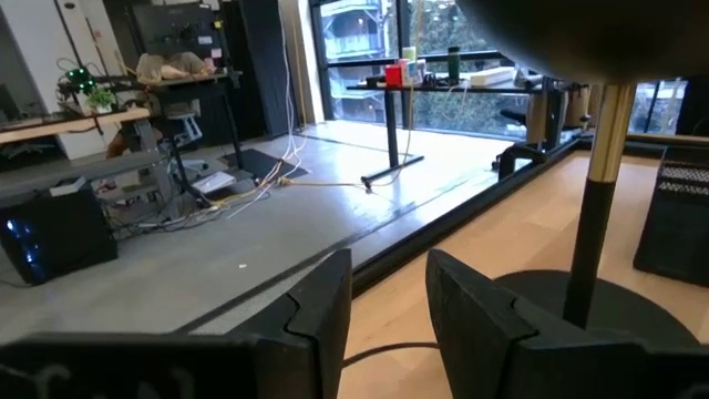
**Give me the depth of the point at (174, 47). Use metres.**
2.689 metres.

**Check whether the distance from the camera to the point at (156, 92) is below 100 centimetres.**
Nope.

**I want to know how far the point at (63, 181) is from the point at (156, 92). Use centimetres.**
90.9 centimetres.

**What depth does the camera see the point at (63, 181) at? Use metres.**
2.225 metres.

